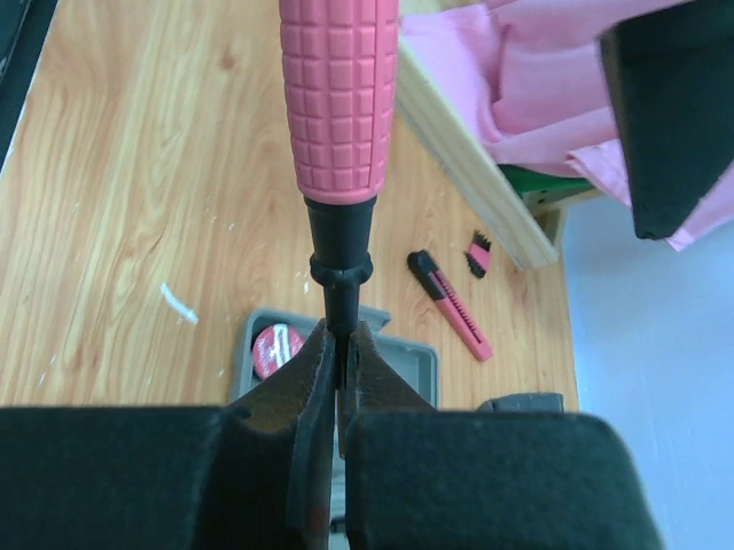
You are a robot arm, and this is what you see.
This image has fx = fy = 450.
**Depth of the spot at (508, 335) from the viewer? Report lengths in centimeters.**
56.6 cm

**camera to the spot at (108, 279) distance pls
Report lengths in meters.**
0.274 m

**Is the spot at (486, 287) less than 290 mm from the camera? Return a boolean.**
false

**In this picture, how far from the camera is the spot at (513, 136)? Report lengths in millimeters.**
519 mm

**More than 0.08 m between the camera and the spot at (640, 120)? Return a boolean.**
true

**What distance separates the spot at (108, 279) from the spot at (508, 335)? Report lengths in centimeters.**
45.6 cm

